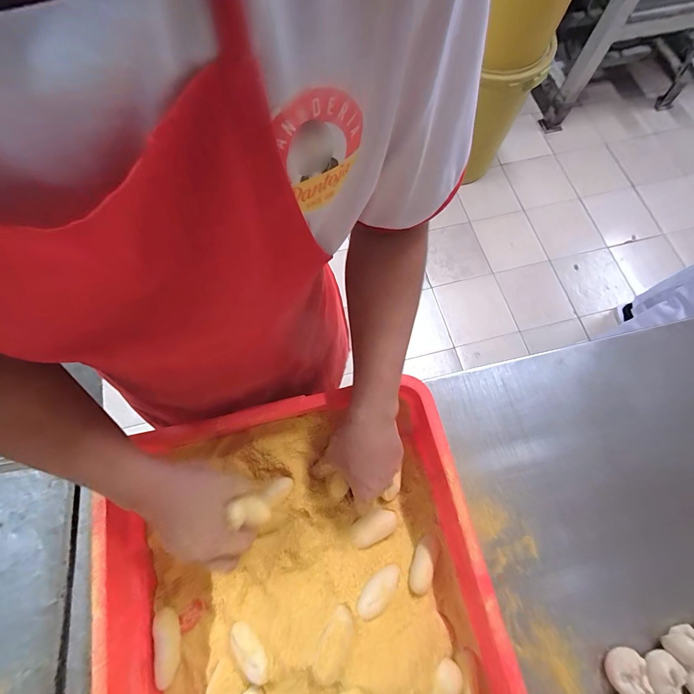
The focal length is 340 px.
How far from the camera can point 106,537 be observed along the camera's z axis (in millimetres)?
379

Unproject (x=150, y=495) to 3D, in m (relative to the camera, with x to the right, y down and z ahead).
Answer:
(-0.195, 0.147, 0.334)

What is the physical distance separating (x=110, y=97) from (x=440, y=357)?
1.463 m

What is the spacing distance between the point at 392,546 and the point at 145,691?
32.4 centimetres

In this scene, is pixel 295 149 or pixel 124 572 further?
pixel 124 572

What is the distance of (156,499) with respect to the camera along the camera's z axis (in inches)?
13.22

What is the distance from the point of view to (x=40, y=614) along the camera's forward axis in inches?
15.45

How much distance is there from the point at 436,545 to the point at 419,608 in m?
0.073

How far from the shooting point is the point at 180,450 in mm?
453

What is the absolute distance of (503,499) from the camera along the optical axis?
49.3 centimetres

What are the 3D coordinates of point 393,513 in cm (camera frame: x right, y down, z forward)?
(6.4, 23.1, 46.5)

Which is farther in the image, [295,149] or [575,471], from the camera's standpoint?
[575,471]

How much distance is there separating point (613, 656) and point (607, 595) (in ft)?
0.211

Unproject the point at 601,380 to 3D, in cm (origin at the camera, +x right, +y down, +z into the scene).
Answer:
(41.9, 5.6, 55.4)

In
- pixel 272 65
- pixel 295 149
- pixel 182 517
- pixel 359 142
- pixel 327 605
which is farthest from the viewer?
pixel 327 605

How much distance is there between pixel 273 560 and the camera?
43.0 cm

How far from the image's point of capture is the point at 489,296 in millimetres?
1580

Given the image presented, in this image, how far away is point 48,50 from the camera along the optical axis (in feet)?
0.393

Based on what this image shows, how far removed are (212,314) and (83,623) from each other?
43.2cm

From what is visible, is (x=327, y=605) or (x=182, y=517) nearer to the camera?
(x=182, y=517)

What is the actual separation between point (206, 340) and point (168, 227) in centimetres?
11.5

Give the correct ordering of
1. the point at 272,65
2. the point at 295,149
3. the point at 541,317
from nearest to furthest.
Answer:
the point at 272,65 → the point at 295,149 → the point at 541,317

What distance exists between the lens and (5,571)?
1.347 ft
